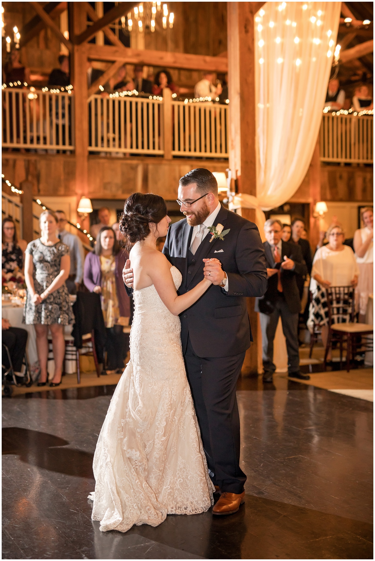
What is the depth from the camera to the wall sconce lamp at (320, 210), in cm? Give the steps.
Edge pixels: (320, 201), (320, 218)
Actual span across the line of sight ≈ 34.6 cm
Span in the image = 218 - 201 = 17 px
Focal length ≈ 550 px
Depth = focal length * actual span / span in the image = 550 * 34.6 / 17 = 1119.4 cm
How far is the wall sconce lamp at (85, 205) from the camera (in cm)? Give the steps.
Edge pixels: (84, 196), (84, 213)
Actual span across the line of sight ≈ 28.9 cm
Span in the image = 213 - 196 = 17 px
Depth = focal length * actual span / span in the image = 550 * 28.9 / 17 = 935.0 cm
